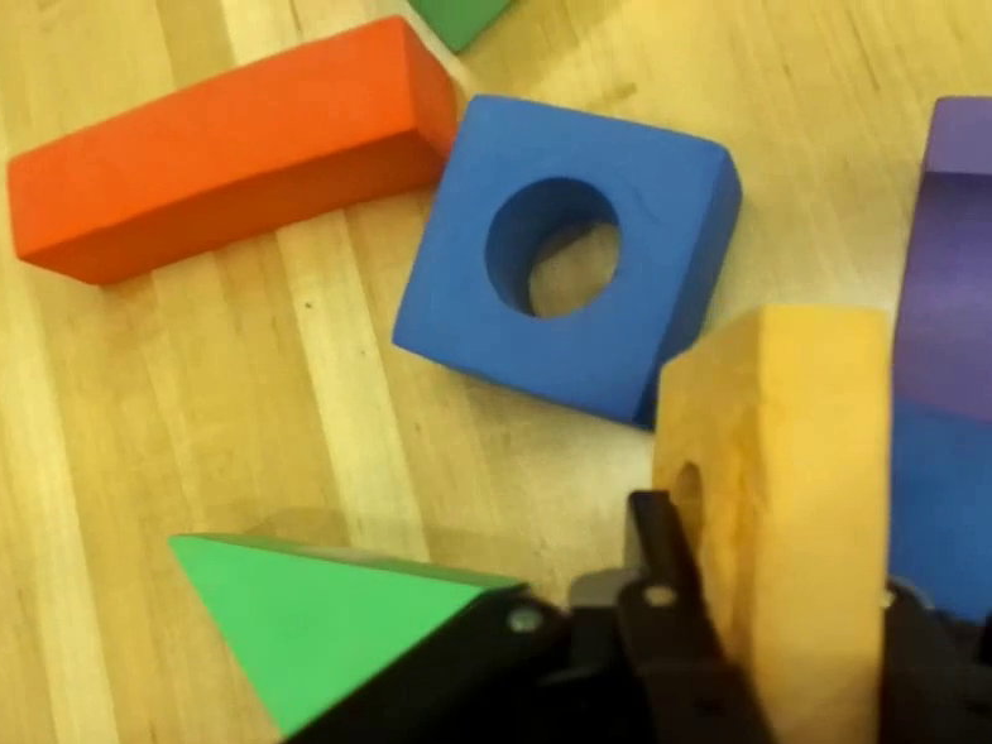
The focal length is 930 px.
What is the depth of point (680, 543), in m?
0.143
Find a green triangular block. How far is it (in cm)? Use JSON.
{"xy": [335, 625], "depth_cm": 26.5}
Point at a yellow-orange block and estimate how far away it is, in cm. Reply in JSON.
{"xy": [822, 529], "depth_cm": 11.2}
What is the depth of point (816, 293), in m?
0.261
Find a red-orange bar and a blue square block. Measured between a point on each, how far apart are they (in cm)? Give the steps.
Red-orange bar: at (236, 153), depth ≈ 28.4 cm
Blue square block: at (660, 241), depth ≈ 24.0 cm
Difference across the image ≈ 13.0 cm
Depth difference = 28.4 − 24.0 = 4.4 cm
Straight-line distance = √(difference across the image² + depth difference²) = √(13.0² + 4.4²) = 13.7 cm
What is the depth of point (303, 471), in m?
0.312
